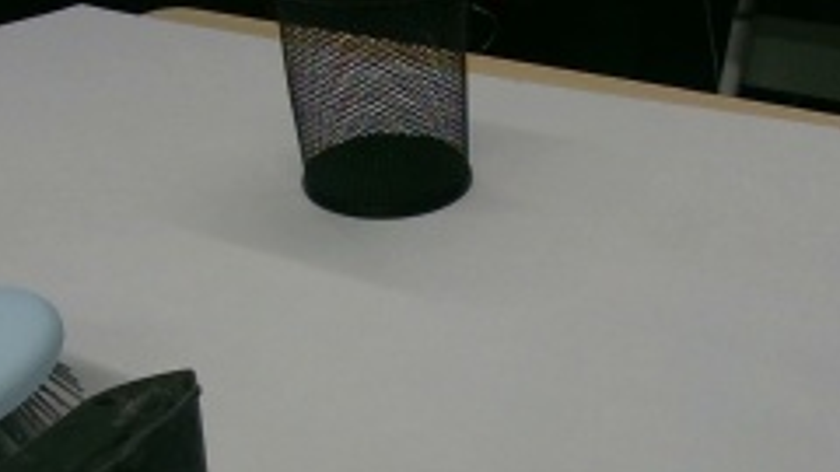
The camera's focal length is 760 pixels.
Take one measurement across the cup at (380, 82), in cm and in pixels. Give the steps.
True span ≈ 7.5 cm
Endpoints: (288, 82), (463, 82)
Apparent span = 463 − 288 = 175 px
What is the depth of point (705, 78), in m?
1.856
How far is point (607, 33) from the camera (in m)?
1.858
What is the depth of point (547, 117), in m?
0.447
